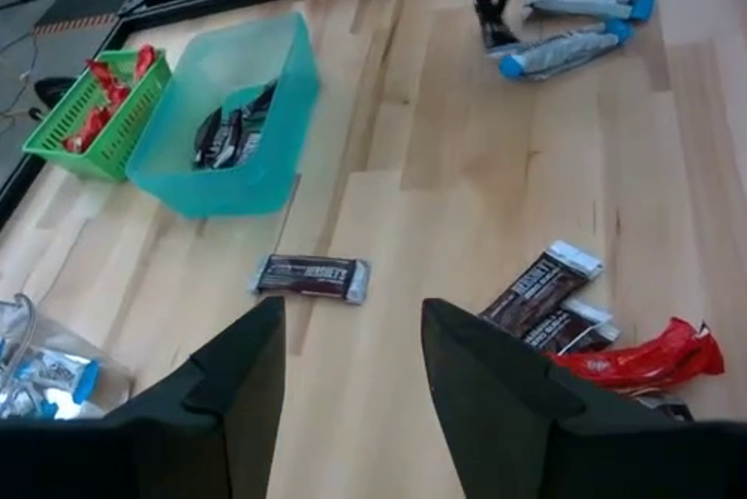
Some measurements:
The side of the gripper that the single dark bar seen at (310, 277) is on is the left.
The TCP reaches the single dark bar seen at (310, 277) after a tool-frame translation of 0.4 inches left, 3.5 inches down and 8.3 inches forward.
